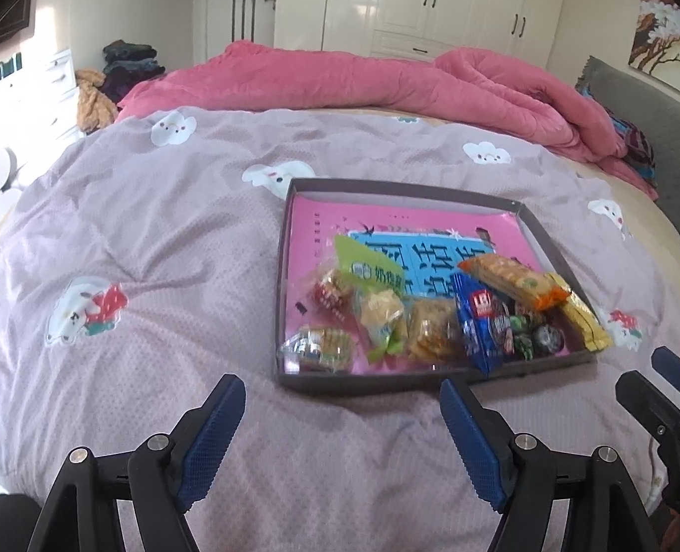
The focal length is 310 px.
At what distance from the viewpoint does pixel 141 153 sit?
1.272 feet

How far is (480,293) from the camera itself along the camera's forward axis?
7.59 inches

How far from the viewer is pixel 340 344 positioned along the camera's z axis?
0.18 metres

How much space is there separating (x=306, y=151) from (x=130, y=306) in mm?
300

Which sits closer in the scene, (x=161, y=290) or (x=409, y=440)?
(x=409, y=440)

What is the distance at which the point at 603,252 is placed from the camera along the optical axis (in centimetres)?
33.1

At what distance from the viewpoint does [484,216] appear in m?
0.36

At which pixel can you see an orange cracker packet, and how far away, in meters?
[513, 277], 0.227 meters

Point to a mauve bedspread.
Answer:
(152, 266)

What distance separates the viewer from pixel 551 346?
20.3 cm

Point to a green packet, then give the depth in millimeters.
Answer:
[363,263], 218 millimeters

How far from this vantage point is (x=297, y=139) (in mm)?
430

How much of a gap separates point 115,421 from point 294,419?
13.0 cm

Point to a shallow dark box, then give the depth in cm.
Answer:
[401,187], 34.0 cm

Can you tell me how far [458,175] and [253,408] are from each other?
1.303ft

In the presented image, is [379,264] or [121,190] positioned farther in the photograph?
[121,190]

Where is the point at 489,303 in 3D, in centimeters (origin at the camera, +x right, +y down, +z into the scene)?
(10.1, 1.7, 18.9)

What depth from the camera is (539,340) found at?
8.24 inches

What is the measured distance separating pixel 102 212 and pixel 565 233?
59.8 centimetres

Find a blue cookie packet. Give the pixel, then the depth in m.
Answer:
[478, 328], 0.180 m

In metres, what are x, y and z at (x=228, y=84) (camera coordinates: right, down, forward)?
(-0.247, -0.431, 0.560)

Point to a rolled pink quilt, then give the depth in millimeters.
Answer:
[351, 81], 617 millimeters

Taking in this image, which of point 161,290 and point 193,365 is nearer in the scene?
point 193,365
